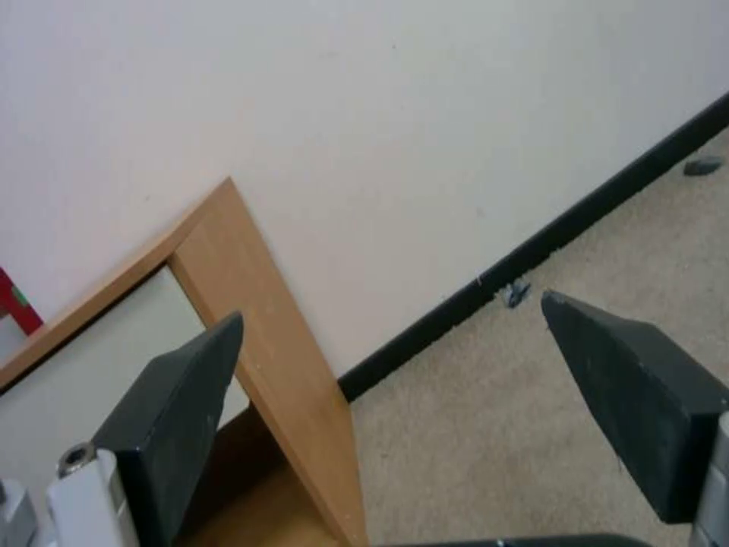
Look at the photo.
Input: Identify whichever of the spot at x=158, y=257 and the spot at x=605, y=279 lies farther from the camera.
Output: The spot at x=605, y=279
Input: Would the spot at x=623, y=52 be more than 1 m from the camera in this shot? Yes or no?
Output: No
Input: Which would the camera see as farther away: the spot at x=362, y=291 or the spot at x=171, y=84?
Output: The spot at x=362, y=291
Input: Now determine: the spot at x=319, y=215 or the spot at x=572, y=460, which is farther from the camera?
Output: The spot at x=319, y=215
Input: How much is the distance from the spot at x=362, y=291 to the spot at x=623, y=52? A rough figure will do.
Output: ~0.66 m
